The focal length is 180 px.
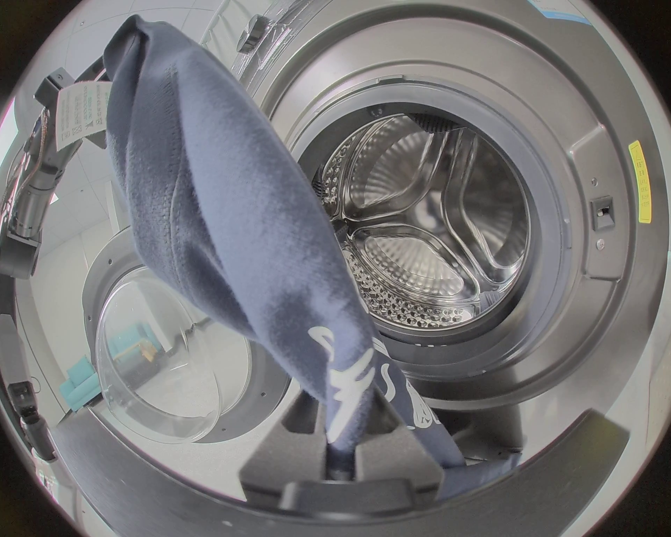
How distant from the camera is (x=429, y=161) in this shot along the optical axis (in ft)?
1.061

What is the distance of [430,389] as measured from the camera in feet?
0.694

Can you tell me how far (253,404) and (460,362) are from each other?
35.3 cm

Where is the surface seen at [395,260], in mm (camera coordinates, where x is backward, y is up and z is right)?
(-502, 22, 170)

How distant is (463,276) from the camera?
1.263 feet

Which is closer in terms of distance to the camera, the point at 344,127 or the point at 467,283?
the point at 344,127

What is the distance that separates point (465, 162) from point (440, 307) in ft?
1.135

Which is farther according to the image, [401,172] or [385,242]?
[385,242]

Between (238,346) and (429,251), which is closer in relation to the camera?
(238,346)

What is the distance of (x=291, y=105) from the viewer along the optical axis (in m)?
0.154

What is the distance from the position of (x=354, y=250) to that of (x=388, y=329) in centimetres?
31.2

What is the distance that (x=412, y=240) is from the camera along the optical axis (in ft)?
1.438

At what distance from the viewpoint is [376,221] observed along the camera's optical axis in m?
0.472

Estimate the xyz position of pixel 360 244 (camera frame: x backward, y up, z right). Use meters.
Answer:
(-0.556, 0.075, 0.078)

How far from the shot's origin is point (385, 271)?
533mm

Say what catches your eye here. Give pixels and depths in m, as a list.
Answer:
- steel drum [432, 231]: 0.384 m

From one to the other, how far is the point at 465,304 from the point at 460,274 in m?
0.080

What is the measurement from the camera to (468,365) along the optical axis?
0.158 m
